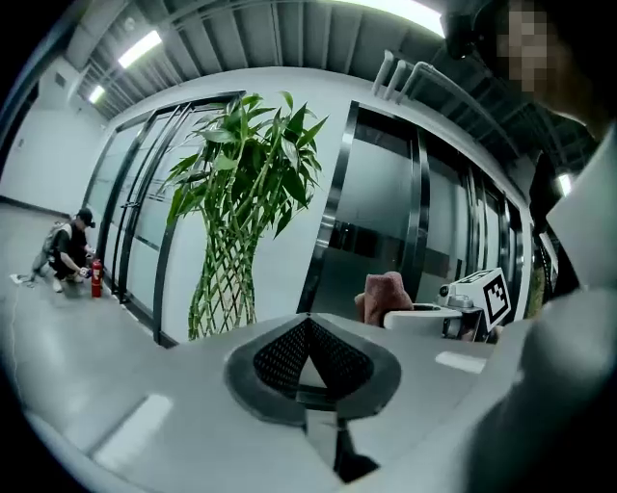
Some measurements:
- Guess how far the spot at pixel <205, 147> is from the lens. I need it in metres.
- 0.399 m
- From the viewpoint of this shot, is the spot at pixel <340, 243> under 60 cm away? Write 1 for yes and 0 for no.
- 0
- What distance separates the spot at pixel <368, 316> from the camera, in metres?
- 0.164 m
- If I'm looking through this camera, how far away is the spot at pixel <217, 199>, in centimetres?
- 46.3 cm
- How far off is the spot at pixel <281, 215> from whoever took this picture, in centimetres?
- 80.8 cm
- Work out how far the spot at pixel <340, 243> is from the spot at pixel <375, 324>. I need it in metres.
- 0.841 m
